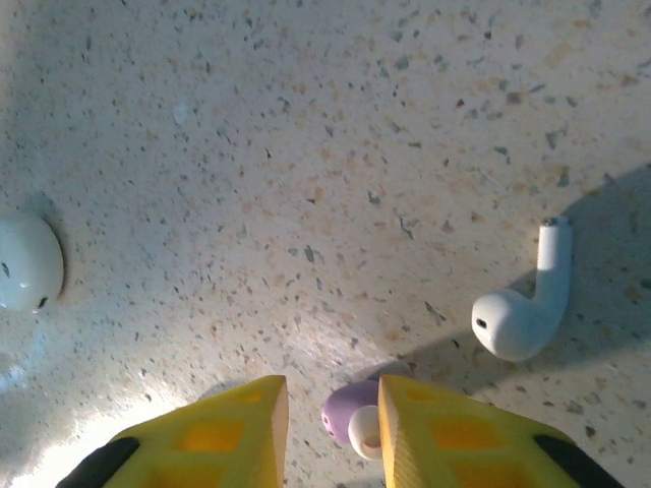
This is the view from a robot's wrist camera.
### From where this photo was taken, how far away is the white case seen at <25, 261> in cm? A rough figure will do.
18cm.

### The spot at <331, 263> or the spot at <24, 128>, which one's closer?
The spot at <331, 263>.

### how far apart the spot at <299, 235> and the purple earbud seen at <341, 415>
Give it in cm. A rough figure will do.
5cm.

### How far is the spot at <143, 349> beyond the spot at <358, 330> as seen from the camera in cm? A rough figure will do.
5cm.

### I want to know how far the purple earbud seen at <341, 415> is from the camera. Give it in cm. A rough figure will do.
11cm.

